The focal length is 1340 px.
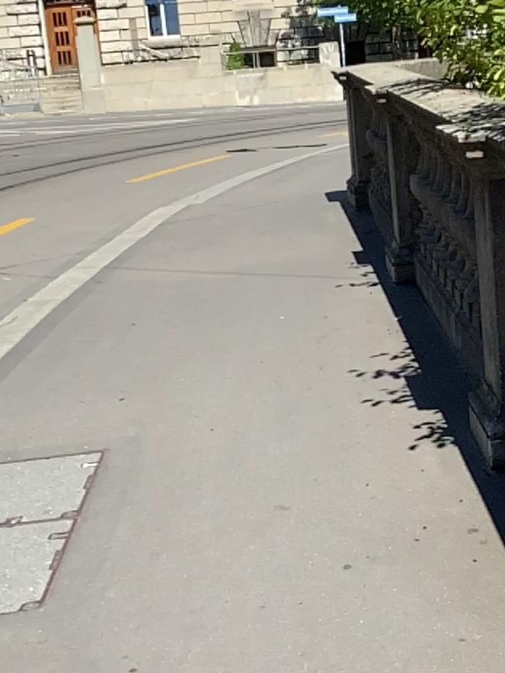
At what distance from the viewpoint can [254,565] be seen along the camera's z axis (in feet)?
12.0

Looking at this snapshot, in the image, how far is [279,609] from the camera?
3364 millimetres

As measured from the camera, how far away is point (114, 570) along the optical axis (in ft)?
12.2

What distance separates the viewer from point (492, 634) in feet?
10.1
